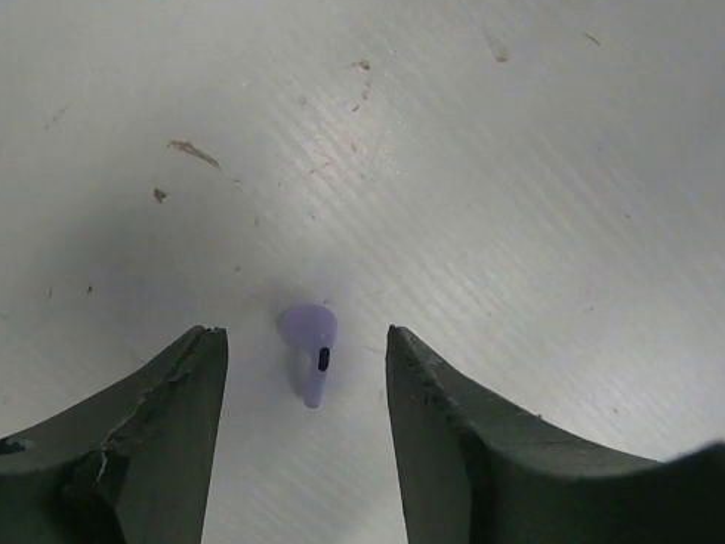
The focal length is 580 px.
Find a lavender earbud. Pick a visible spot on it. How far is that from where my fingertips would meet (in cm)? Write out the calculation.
Where the fingertips would meet: at (302, 339), depth ≈ 14.9 cm
Lavender earbud: at (307, 325), depth ≈ 17.9 cm
Forward = object depth − fingertip depth = 17.9 − 14.9 = 3.0 cm
Right of the fingertips ≈ 0.1 cm
Down from the fingertips ≈ 0.0 cm
Total distance = √(forward² + right² + down²) = √(3.0² + 0.1² + 0.0²) = 3.0 cm
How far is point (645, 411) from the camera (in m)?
0.197
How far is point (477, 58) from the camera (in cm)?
17.5
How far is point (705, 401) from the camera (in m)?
0.199
